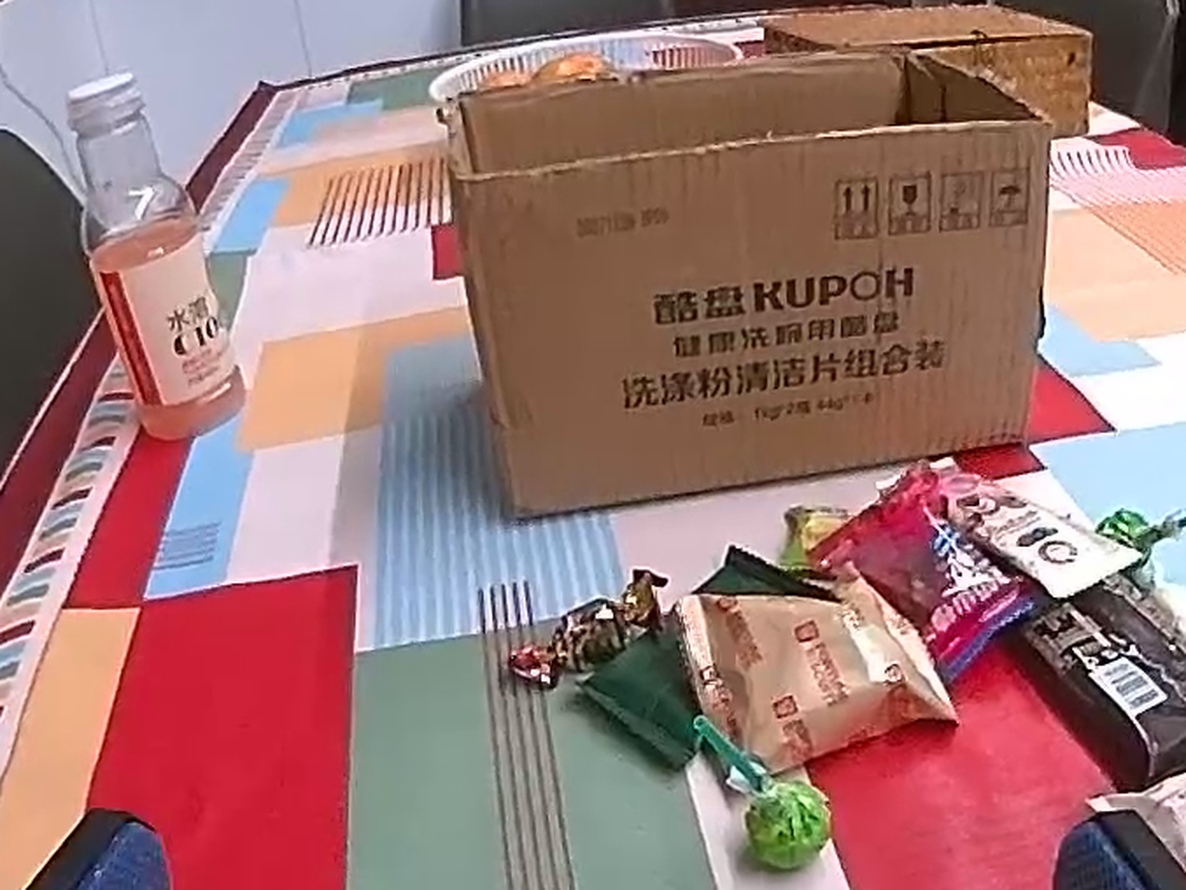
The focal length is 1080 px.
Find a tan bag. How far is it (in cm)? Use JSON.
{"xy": [808, 671], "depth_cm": 32.7}
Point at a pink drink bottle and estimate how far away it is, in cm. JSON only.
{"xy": [158, 277], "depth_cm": 50.7}
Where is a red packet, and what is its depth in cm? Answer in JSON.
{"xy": [931, 558], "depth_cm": 35.9}
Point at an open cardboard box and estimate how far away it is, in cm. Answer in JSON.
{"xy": [747, 302], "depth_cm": 40.4}
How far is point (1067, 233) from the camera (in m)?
0.65
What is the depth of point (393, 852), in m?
0.32
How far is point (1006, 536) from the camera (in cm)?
37.2
